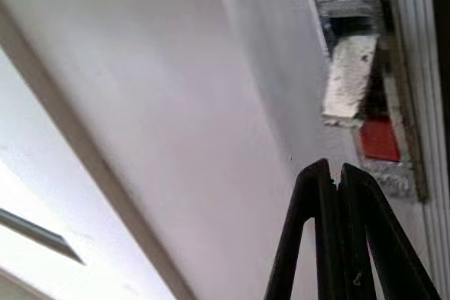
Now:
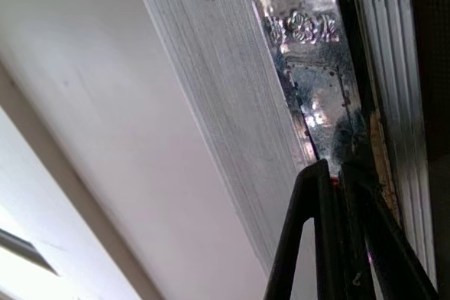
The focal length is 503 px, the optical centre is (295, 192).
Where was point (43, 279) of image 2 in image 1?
[69, 268]
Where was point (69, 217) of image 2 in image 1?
[98, 205]
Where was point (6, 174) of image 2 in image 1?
[38, 164]
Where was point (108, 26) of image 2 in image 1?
[142, 18]
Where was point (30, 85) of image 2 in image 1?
[65, 77]
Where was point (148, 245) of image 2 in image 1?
[174, 231]
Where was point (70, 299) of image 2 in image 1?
[95, 288]
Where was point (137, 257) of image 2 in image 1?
[162, 244]
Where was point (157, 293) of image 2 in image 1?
[181, 279]
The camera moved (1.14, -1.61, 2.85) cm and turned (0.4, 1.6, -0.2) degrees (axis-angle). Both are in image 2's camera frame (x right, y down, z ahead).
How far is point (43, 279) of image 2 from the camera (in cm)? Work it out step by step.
Match in image 1: (69, 268)
Lens distortion: small
With the camera's turn undone = (69, 268) rotated by (-0.4, -1.6, 0.2) degrees = (51, 272)
Shift in x = 51 - 43 = 8 px, too small to triangulate
Depth ≈ 150.9 cm
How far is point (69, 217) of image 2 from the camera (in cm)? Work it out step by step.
Match in image 1: (98, 205)
Lens distortion: small
With the camera's turn undone = (98, 205) rotated by (-0.4, -1.6, 0.2) degrees = (82, 208)
Shift in x = 82 - 69 = 13 px
Pixels from centre = 82 - 295 = -213 px
Depth = (focal length × move right - pixels from centre × move ahead) / shift = (503 × 1.14 - (-213) × 2.85) / 13 = (573.42 - (-607.05)) / 13 = 1180.47 / 13 = 90.8 cm
